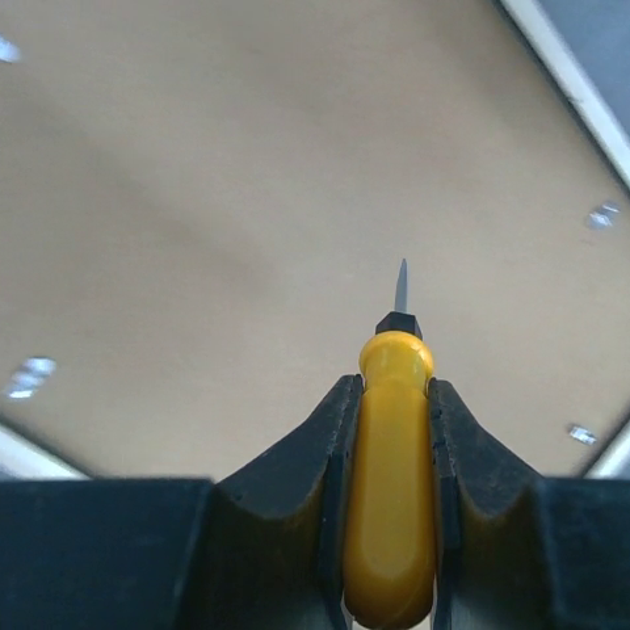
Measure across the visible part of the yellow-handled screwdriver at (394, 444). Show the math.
Physical span: about 1.2 cm
Edges: (355, 444), (429, 444)
Apparent span = 429 - 355 = 74 px
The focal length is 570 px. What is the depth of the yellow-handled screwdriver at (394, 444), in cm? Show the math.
Distance from the camera = focal length * physical span / apparent span = 570 * 1.2 / 74 = 9.2 cm
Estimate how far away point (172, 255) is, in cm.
26.3
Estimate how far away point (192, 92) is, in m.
0.252
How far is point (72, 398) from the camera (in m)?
0.261
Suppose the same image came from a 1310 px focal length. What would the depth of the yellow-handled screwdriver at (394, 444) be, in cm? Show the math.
Distance from the camera = focal length * physical span / apparent span = 1310 * 1.2 / 74 = 21.2 cm
